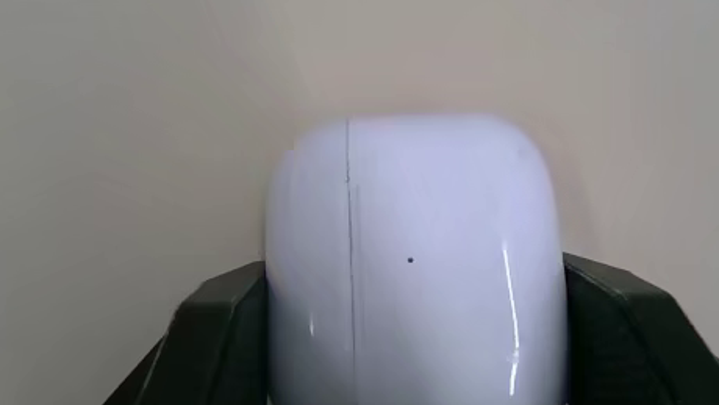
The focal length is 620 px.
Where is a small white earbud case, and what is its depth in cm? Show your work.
Pixel: (416, 283)
Edge pixels: (269, 295), (564, 281)
Size in the image = √((564 − 269)² + (295 − 281)²) = 295 px
True size ≈ 4.1 cm
Depth = focal length × true size / size in the image = 620 × 4.1 / 295 = 8.6 cm
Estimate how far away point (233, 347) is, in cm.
6.9
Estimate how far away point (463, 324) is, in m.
0.08
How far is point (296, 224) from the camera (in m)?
0.09
